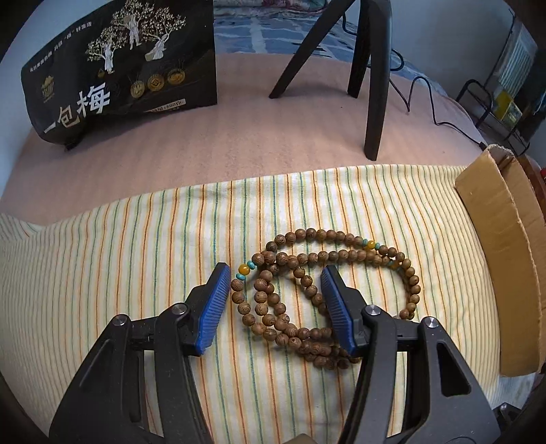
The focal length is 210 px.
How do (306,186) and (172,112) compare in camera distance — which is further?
(172,112)

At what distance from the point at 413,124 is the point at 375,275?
227 mm

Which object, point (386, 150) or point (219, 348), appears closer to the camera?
point (219, 348)

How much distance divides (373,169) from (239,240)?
0.120 metres

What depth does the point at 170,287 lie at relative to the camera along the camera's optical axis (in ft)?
0.350

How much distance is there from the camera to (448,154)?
0.201 m

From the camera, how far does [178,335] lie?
0.061 meters

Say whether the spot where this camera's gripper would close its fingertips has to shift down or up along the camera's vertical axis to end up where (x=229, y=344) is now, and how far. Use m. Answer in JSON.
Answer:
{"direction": "down", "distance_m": 0.035}

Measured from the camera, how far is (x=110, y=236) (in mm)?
115

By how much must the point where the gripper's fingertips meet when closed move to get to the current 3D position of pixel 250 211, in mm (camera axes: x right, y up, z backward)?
(-14, 37, -3)

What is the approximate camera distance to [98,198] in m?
0.130

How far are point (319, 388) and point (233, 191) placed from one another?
13.5cm

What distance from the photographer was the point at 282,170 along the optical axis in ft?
0.511

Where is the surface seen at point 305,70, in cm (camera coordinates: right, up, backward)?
(4.8, 21.6, -25.6)

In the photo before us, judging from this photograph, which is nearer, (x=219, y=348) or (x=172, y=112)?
(x=219, y=348)

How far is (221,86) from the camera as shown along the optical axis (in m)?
0.216

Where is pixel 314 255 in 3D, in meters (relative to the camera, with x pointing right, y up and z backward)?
(0.024, -0.023, -0.119)

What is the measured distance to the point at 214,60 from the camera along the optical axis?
151 millimetres

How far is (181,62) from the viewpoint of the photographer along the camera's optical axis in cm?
13.8

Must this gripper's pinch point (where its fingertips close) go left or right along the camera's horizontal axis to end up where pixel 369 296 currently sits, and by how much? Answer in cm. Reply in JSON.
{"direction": "right", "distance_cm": 5.9}

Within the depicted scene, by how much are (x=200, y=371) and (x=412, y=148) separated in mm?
276

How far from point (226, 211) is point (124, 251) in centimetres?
7.6

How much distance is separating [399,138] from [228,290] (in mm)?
232

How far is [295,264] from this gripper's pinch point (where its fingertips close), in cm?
2.3

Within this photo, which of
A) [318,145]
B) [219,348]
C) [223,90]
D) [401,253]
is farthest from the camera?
[223,90]

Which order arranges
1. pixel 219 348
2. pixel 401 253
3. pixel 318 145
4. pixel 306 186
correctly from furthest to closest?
pixel 318 145 → pixel 306 186 → pixel 401 253 → pixel 219 348

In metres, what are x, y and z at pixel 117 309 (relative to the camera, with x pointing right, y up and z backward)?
(-0.097, -0.058, -0.095)
